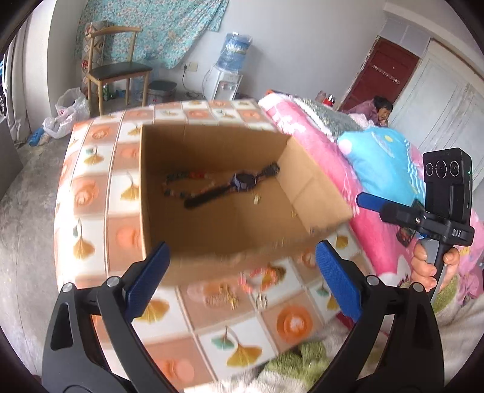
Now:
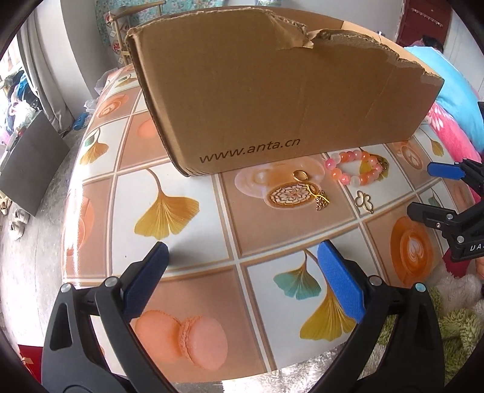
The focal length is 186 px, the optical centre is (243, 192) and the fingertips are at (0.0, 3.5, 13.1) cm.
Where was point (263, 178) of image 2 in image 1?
[202, 290]
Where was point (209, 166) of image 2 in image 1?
[172, 280]
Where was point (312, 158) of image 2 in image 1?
[232, 276]
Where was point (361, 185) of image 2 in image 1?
[260, 291]
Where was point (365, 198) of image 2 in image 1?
[262, 298]
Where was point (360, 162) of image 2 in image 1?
[263, 275]
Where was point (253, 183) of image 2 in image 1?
[197, 293]
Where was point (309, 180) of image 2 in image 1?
[229, 289]
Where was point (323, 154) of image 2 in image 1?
[240, 273]
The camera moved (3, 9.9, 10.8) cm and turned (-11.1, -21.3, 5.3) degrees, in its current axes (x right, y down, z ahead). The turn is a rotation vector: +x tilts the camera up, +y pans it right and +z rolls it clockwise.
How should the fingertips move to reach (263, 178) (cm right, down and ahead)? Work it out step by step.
Match in image 1: (202, 290)
Lens distortion: too large to triangulate
Estimated depth: about 14.4 cm
Right of the camera = (x - centre x) * depth / focal length = (263 - 243) * 14.4 / 186 = 1.5 cm
Down from the camera = (y - centre y) * depth / focal length = (178 - 192) * 14.4 / 186 = -1.1 cm
Offset = (right, down, depth) - fingertips = (1.5, -1.1, 14.4) - (0.0, 3.5, 13.1) = (1.5, -4.6, 1.3) cm
Is that point where the fingertips would close? no
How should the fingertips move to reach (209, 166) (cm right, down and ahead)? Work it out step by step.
Match in image 1: (172, 280)
Lens distortion: too large to triangulate
Estimated depth: about 13.6 cm
Right of the camera = (x - centre x) * depth / focal length = (209 - 243) * 13.6 / 186 = -2.5 cm
Down from the camera = (y - centre y) * depth / focal length = (166 - 192) * 13.6 / 186 = -1.9 cm
Offset = (right, down, depth) - fingertips = (-2.5, -1.9, 13.6) - (0.0, 3.5, 13.1) = (-2.5, -5.4, 0.5) cm
Is that point where the fingertips would close? no
